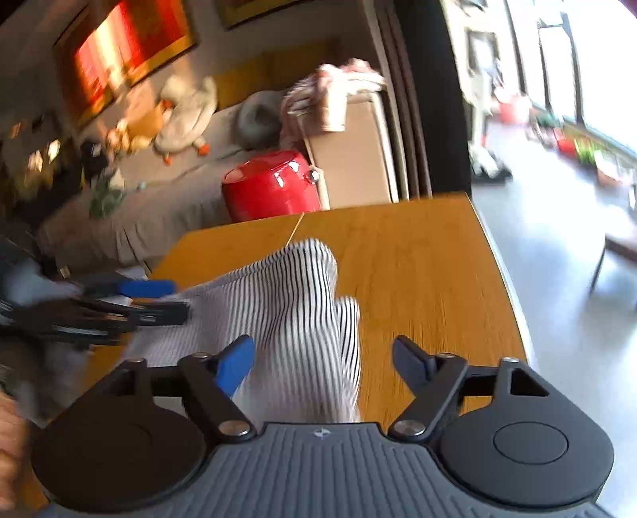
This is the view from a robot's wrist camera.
Please tell me the depth of the spot at pixel (x=217, y=393) as seen from the camera. I need it in cm. A rough figure will do. -> 7
Roughly how far is the spot at pixel (x=399, y=404) from the spot at pixel (x=340, y=155) in the actual scene (cm)? A rough figure will do. -> 80
What's the camera's distance to the spot at pixel (x=313, y=48) (cm)? A rough figure will do. -> 128
For this image, determine the depth of the spot at pixel (x=564, y=256). I need it in cm. A rough figure will do. -> 93
Now find how far the spot at pixel (x=557, y=286) is from the spot at pixel (x=507, y=184). I need it in cm. A rough figure will do. -> 88
